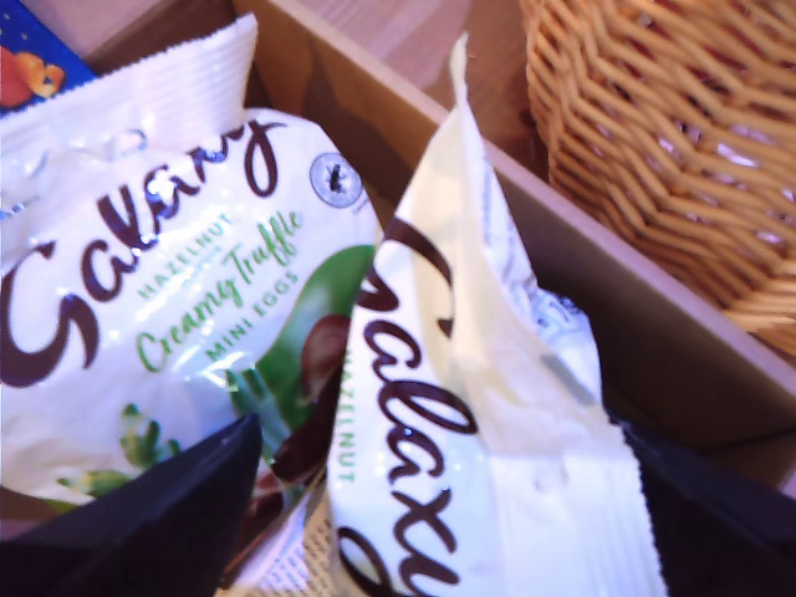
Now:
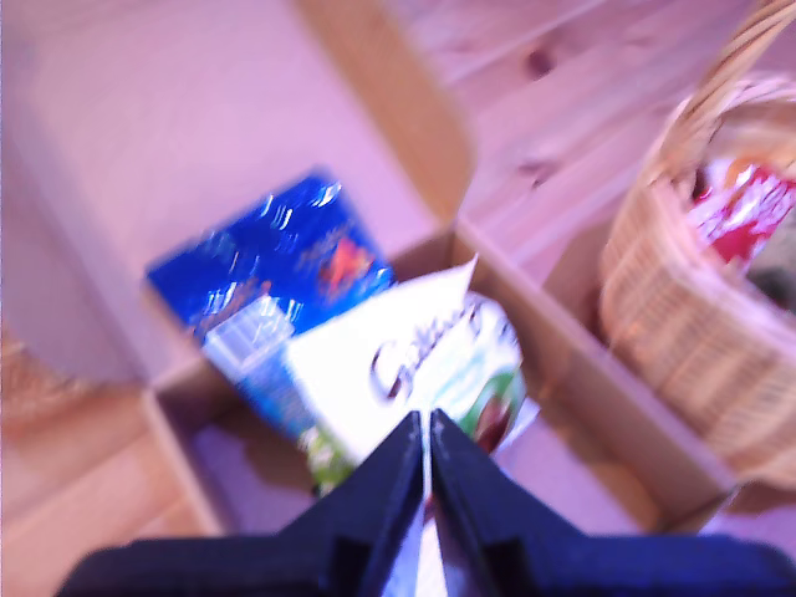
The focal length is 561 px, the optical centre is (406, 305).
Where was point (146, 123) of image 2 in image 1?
out of view
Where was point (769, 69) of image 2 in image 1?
out of view
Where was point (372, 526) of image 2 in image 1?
on the gripper
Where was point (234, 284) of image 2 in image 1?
out of view
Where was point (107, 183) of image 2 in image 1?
out of view
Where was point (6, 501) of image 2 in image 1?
out of view
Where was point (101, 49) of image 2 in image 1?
out of view
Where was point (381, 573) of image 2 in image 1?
on the gripper
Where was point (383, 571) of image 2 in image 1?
on the gripper
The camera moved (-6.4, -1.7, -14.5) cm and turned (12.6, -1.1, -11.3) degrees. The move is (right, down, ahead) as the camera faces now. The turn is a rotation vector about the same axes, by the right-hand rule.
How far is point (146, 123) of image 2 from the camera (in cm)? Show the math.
Match in image 1: out of view, so can't triangulate
Depth by eye: about 29.4 cm
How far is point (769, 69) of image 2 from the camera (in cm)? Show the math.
Match in image 1: out of view, so can't triangulate
Depth by eye: about 52.2 cm
